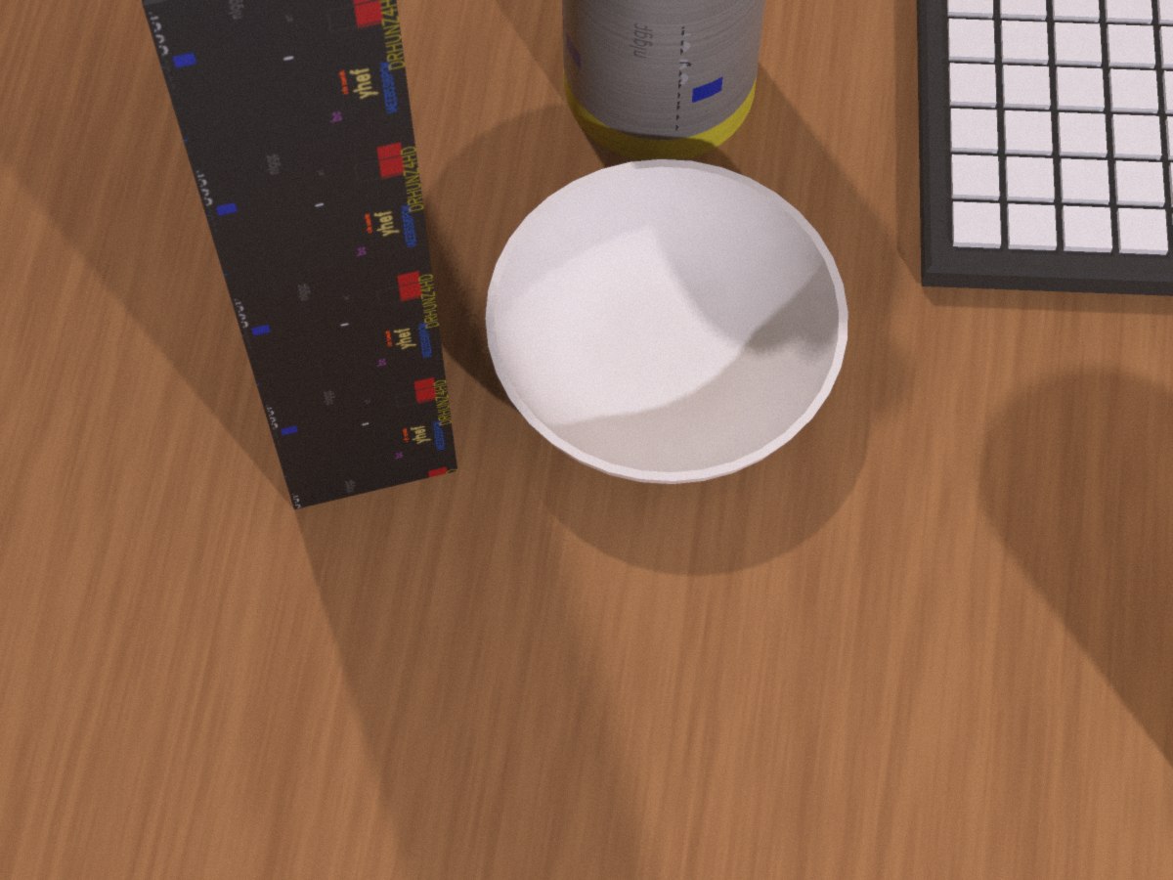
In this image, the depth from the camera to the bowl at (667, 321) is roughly 797 millimeters.
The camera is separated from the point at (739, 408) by 782 millimeters.
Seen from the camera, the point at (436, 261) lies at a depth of 811 millimeters.
